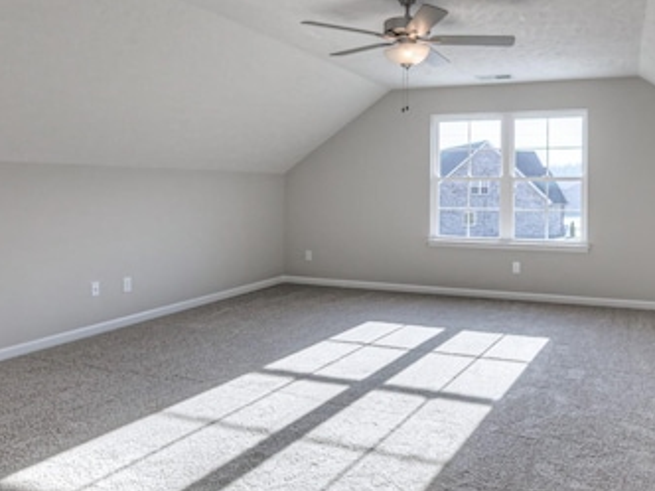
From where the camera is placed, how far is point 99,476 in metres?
2.72

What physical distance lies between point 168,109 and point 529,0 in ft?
9.19

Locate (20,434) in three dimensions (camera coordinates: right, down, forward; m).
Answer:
(-1.42, 0.88, 3.20)

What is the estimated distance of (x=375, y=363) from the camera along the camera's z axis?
4057 mm

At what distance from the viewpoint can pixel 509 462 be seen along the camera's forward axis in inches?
101

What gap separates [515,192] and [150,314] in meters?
3.66

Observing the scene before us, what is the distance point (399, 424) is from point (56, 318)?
294 centimetres

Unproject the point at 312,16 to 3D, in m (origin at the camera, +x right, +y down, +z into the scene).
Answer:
(-0.08, -1.48, 3.73)

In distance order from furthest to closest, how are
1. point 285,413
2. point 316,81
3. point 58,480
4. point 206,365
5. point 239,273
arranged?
point 239,273 → point 316,81 → point 206,365 → point 285,413 → point 58,480

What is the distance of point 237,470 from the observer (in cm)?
269

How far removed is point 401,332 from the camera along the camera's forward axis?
4.82 m

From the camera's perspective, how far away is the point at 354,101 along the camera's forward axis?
610 cm

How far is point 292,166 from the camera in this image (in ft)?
23.0

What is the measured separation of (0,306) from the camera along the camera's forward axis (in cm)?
446

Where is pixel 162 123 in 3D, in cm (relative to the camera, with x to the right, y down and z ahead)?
(-124, -97, 480)

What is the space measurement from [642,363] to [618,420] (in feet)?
3.38

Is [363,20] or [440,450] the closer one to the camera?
[440,450]

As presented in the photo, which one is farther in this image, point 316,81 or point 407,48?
point 316,81

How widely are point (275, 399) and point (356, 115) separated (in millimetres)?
3815

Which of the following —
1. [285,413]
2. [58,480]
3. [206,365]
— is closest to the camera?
[58,480]

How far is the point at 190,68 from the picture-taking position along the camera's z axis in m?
4.27

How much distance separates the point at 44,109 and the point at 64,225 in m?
1.09

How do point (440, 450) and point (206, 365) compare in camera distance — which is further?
point (206, 365)
